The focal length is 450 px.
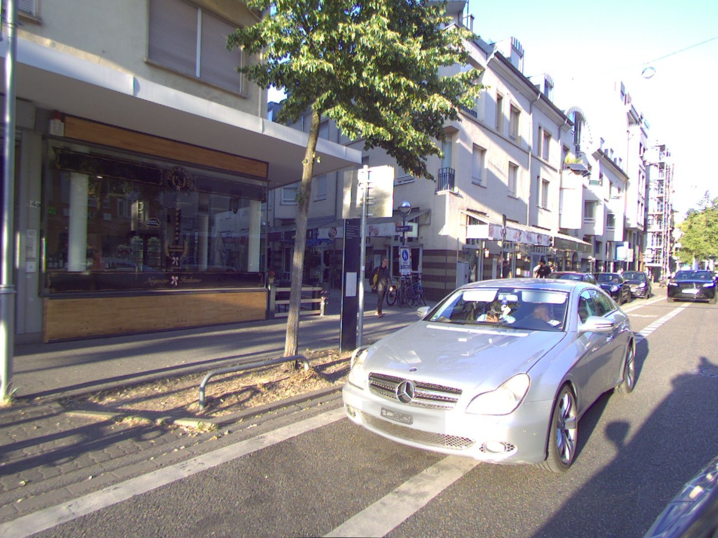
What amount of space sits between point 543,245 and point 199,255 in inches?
810

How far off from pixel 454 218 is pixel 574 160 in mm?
15846

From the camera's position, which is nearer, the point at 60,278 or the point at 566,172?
the point at 60,278

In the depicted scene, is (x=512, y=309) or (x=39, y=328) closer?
(x=512, y=309)

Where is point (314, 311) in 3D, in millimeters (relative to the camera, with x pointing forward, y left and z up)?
(11818, 1190, -1092)

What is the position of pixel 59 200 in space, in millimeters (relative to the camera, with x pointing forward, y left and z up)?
(15699, 10885, 2406)

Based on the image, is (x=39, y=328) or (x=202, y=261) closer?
(x=39, y=328)

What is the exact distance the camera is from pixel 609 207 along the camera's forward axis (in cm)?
3925

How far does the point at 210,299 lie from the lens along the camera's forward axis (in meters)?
9.30

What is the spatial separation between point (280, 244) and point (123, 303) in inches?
869

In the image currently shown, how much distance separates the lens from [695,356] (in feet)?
25.7

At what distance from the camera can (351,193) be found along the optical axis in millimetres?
7183

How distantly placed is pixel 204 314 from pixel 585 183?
31.5 meters

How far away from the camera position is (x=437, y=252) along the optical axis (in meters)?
17.9

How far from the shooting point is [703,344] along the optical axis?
9.22m

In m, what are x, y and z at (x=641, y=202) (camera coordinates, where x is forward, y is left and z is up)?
(47.37, -29.30, 6.63)

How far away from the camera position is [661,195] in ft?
181

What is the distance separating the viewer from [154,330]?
8368mm

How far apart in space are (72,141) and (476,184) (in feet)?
50.5

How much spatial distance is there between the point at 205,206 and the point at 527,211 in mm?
17773

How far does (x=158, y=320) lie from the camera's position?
842 centimetres

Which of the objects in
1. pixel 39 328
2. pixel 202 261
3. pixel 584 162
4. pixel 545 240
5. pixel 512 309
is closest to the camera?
pixel 512 309

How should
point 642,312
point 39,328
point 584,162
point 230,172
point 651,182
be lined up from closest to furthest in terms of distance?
1. point 39,328
2. point 230,172
3. point 642,312
4. point 584,162
5. point 651,182
